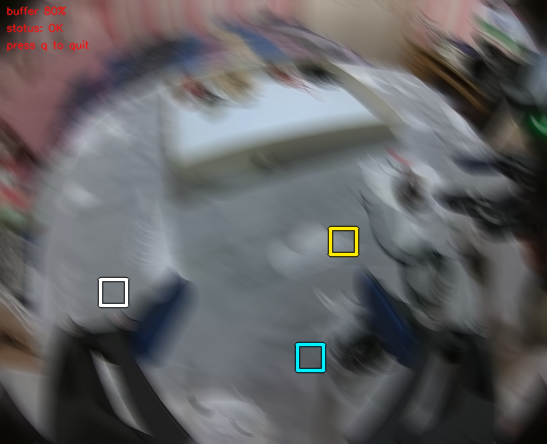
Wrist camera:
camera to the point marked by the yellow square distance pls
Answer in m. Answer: ~0.195 m
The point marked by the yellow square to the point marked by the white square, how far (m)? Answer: ~0.236 m
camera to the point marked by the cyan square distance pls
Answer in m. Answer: ~0.145 m
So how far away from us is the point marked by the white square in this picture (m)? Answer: ~0.157 m
